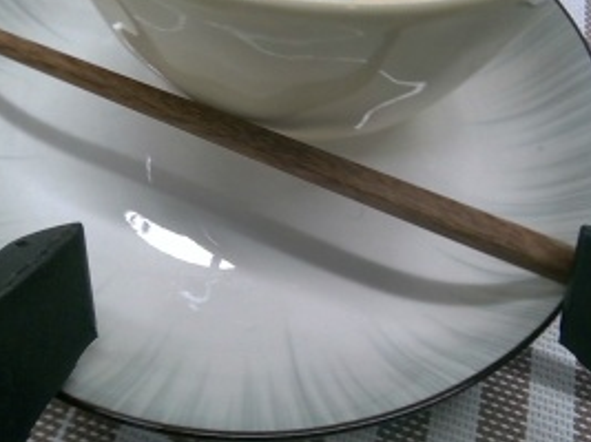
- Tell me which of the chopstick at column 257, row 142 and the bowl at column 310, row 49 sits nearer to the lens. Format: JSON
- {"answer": "bowl"}
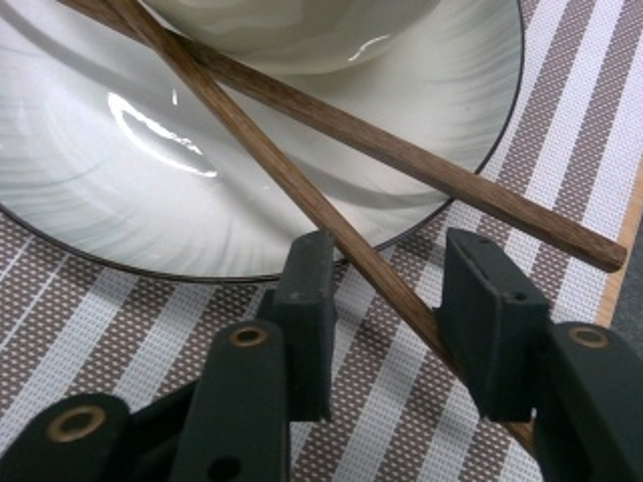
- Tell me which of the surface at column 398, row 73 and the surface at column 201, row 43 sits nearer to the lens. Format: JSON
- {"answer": "surface at column 201, row 43"}
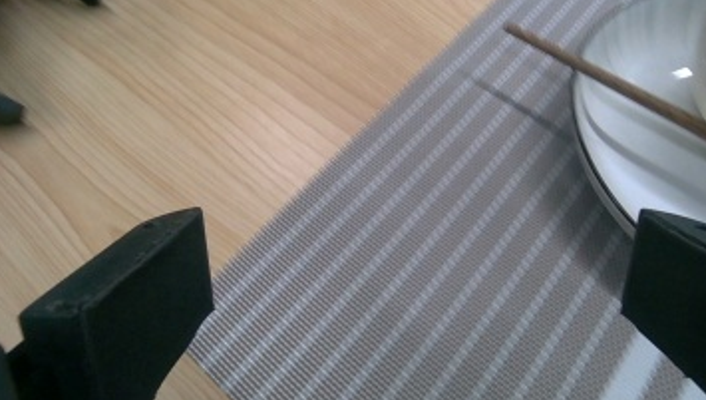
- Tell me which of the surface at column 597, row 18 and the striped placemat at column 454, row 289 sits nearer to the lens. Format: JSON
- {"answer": "striped placemat at column 454, row 289"}
